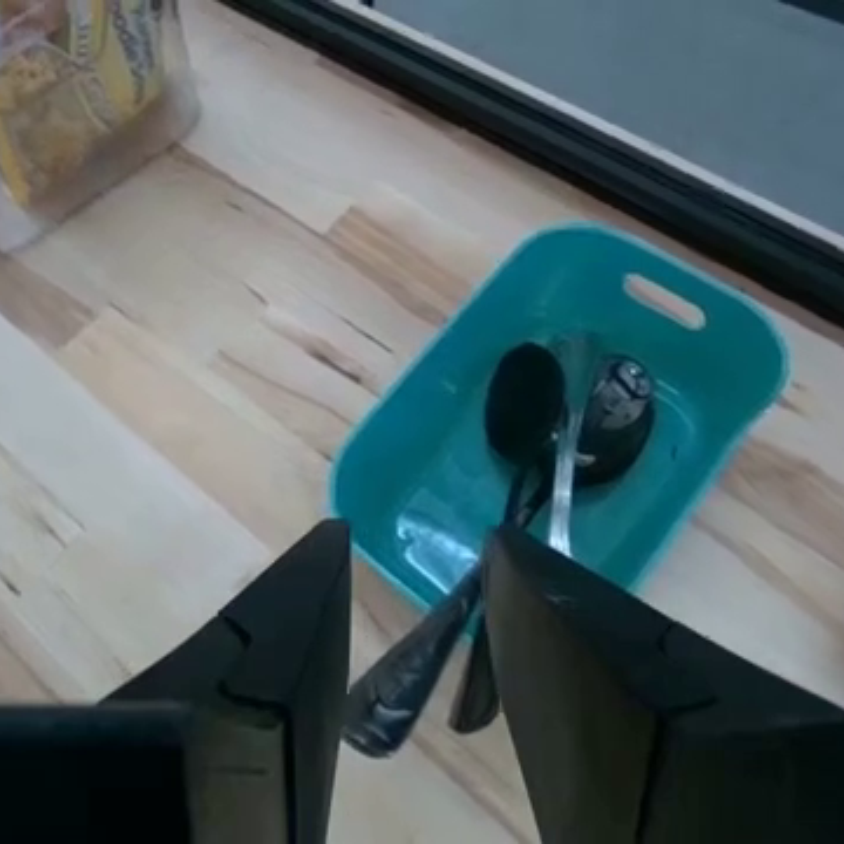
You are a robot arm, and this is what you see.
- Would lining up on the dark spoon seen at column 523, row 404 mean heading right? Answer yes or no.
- Yes.
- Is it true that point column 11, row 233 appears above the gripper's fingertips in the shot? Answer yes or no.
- Yes.
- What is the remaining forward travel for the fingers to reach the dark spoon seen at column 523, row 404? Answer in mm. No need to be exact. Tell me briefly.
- 186 mm ahead.
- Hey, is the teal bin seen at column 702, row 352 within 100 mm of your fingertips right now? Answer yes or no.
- No.
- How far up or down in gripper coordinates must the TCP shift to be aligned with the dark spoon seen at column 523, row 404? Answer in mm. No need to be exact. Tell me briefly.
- Move the gripper 41 mm down.
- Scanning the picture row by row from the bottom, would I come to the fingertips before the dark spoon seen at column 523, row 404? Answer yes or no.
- Yes.
